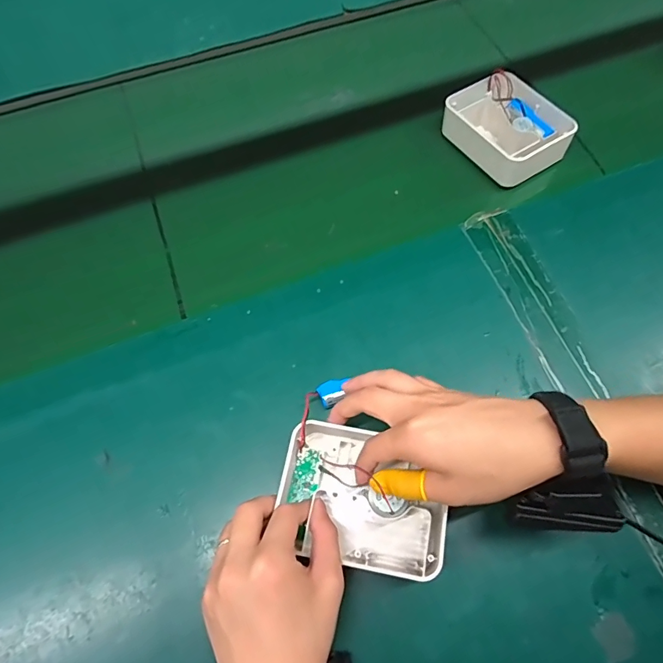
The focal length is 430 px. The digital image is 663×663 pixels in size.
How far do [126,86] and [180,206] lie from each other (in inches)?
8.73

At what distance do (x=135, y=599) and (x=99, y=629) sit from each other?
3.1 centimetres

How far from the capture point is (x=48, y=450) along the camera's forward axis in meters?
0.394

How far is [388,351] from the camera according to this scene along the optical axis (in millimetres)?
411

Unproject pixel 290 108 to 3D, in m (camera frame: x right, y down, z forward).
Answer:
(-0.053, -0.293, 0.590)

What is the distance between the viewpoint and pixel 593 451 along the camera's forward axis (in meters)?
0.244

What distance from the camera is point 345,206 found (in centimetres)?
50.7

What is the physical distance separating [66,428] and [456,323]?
37.4 cm

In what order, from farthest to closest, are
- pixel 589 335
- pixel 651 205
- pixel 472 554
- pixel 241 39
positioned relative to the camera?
pixel 241 39
pixel 651 205
pixel 589 335
pixel 472 554

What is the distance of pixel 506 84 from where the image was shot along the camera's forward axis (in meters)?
0.502

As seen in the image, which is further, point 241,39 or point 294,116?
point 241,39

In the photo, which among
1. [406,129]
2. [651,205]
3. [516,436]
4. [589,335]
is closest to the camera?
[516,436]

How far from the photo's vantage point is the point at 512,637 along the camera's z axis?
0.310 meters

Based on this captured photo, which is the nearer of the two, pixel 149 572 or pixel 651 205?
pixel 149 572

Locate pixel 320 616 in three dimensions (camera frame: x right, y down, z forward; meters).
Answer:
(-0.007, 0.180, 0.267)

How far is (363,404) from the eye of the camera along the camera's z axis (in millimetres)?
320

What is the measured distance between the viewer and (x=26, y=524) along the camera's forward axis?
367 mm

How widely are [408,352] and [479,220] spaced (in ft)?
0.569

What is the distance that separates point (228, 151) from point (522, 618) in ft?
1.907

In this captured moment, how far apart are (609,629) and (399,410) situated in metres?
0.236

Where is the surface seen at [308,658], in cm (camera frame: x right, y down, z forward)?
(-1.4, 19.7, 25.4)

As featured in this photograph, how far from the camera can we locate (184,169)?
553mm

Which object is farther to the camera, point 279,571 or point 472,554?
point 472,554
